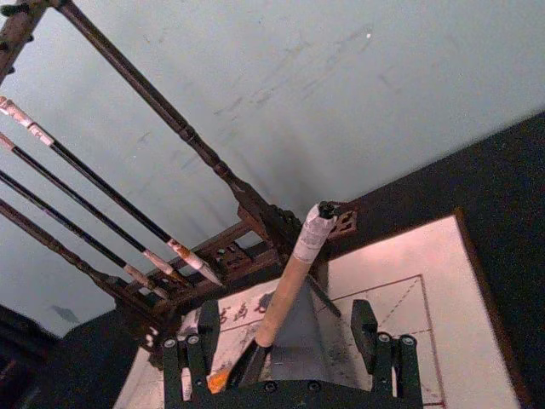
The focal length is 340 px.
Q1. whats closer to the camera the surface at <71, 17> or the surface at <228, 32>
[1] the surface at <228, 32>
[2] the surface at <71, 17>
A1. 2

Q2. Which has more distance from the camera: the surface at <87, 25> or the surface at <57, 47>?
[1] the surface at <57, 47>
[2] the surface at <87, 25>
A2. 1

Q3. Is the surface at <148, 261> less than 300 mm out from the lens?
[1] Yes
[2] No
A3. 2

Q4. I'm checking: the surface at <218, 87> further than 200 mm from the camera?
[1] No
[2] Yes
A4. 2

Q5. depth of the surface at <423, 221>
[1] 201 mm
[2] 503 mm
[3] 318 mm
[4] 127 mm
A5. 3

